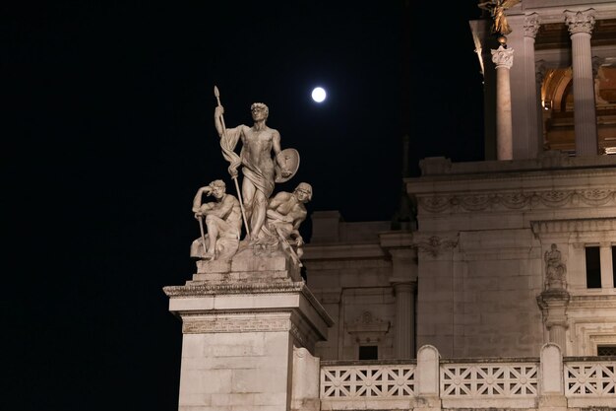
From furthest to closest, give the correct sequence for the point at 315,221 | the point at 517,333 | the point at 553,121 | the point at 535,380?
the point at 553,121 > the point at 315,221 > the point at 517,333 > the point at 535,380

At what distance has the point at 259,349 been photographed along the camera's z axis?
2681 centimetres

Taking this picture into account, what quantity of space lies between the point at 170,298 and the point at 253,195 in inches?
116

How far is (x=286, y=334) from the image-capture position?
87.8ft

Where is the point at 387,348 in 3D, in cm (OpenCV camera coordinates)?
(293, 528, 4950)

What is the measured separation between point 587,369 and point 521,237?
19.8 metres

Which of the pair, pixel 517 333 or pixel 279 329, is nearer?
pixel 279 329

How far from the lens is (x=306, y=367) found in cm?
2684

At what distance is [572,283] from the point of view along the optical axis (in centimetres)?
4438

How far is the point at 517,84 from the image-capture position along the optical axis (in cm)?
5859

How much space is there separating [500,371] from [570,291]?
18.7m

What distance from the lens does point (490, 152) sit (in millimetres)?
59250

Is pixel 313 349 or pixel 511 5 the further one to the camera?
pixel 511 5

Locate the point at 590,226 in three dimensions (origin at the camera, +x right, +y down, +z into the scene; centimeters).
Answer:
(948, 69, 4481)

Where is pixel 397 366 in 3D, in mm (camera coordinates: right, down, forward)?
(1774, 3195, 26641)

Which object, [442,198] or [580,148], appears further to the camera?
[580,148]

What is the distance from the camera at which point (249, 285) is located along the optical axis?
26.9 m

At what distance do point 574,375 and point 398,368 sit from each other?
345cm

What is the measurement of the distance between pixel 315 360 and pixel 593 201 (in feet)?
67.8

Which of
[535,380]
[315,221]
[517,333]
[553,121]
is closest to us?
[535,380]

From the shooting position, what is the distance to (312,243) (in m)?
51.7

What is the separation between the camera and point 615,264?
44.7m

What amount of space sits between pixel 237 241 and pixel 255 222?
0.62 meters
